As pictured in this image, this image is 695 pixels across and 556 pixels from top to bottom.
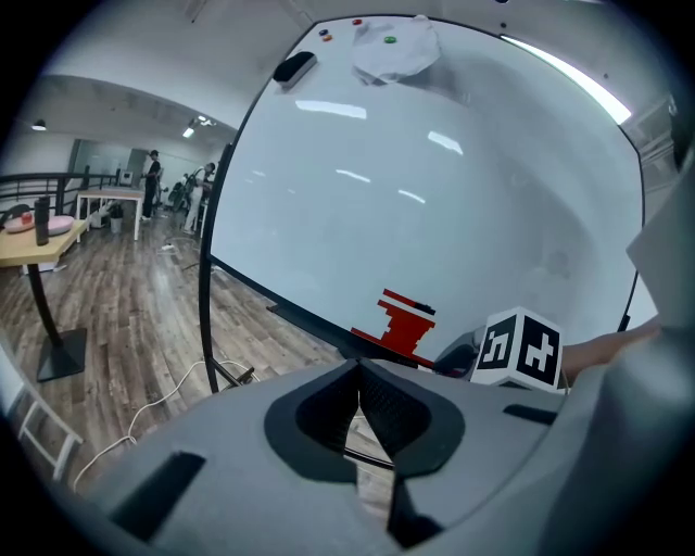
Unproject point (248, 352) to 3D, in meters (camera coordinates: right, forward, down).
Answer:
(-0.773, 1.034, 0.548)

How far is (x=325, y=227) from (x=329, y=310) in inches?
5.91

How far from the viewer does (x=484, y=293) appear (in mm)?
222

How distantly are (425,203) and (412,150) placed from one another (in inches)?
3.64

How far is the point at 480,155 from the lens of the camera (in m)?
0.185

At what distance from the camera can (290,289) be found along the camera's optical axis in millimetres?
319

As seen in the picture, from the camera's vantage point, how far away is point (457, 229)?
220mm

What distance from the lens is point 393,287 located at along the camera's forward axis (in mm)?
262

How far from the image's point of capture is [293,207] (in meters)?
0.286

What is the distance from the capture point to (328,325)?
30.8cm

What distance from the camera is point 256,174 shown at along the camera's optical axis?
0.298 m

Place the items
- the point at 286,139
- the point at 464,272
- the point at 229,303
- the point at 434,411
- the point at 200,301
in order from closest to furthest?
the point at 434,411
the point at 464,272
the point at 286,139
the point at 200,301
the point at 229,303

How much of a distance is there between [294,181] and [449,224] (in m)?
0.281

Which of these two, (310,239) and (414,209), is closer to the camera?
(414,209)

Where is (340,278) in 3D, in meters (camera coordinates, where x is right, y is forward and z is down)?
(-0.022, 0.285, 0.000)

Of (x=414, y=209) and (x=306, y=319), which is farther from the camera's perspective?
(x=306, y=319)

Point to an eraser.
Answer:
[294, 68]

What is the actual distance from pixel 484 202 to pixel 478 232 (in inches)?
1.97
